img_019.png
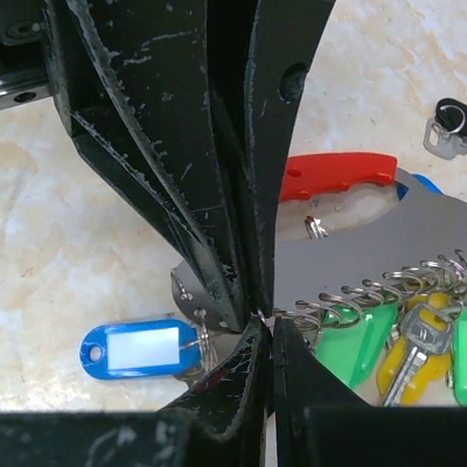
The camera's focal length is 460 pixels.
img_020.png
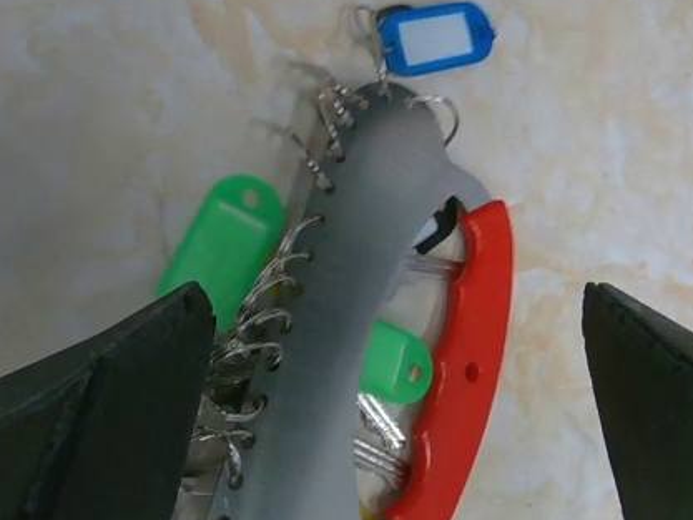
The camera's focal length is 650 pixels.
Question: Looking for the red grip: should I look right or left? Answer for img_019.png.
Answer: Right.

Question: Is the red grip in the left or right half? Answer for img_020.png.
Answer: Right.

